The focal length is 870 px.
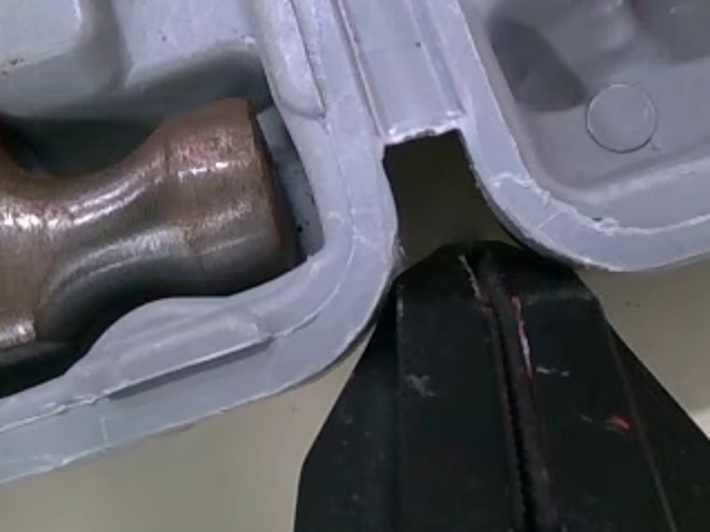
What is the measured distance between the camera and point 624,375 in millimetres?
71

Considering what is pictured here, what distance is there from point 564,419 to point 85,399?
45 millimetres

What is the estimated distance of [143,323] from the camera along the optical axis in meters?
0.086

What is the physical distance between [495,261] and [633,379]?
0.021 metres

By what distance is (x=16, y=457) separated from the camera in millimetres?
83

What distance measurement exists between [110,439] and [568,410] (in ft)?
0.138

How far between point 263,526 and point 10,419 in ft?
0.102

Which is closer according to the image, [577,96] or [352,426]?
[352,426]

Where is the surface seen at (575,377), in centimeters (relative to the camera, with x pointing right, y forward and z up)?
(1.8, 7.0, -0.9)

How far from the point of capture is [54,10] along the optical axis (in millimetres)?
98

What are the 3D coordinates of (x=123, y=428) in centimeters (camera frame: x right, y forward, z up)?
(-2.1, 8.2, -1.5)

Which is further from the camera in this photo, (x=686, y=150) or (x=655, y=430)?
(x=686, y=150)

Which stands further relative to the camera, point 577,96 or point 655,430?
point 577,96

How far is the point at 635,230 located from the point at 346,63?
0.034 metres

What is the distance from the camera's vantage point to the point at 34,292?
3.55 inches

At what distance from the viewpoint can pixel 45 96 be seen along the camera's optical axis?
0.321 ft

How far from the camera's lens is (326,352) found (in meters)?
0.082

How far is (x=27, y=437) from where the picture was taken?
84mm

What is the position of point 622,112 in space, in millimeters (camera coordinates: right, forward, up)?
(30, 96, 17)

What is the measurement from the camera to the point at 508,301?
8.0 cm

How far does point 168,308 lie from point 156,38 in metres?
0.032
